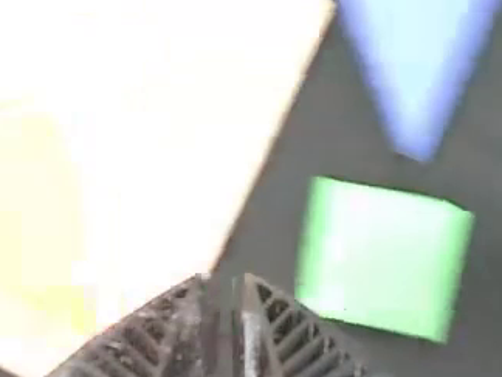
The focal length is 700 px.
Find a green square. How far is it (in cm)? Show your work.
Position in the image: (383, 259)
Edge pixels: (299, 239), (461, 275)
Size in pixels = sqrt((461 - 299)^2 + (275 - 239)^2) = 166 px
Physical size ≈ 4.6 cm
Depth = focal length * physical size / size in pixels = 700 * 4.6 / 166 = 19.4 cm
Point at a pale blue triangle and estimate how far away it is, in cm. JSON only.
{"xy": [433, 16], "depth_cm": 17.9}
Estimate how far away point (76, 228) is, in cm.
18.3
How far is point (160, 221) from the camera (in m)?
0.18
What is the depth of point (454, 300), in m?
0.19
